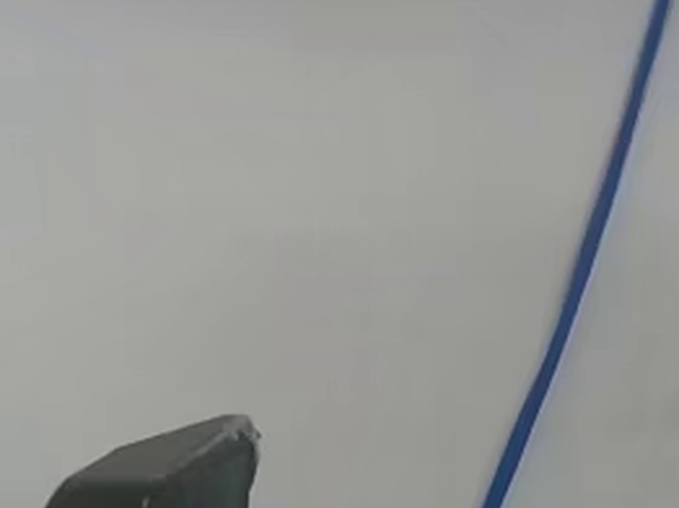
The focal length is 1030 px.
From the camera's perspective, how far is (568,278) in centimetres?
14.7

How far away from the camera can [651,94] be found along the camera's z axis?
16.2 centimetres

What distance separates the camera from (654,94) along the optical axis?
16.2 cm

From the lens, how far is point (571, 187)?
0.15 metres

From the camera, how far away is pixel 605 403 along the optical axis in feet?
0.45

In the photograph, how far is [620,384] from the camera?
0.14 m

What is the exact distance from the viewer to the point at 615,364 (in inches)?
5.48

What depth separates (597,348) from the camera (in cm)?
14.1
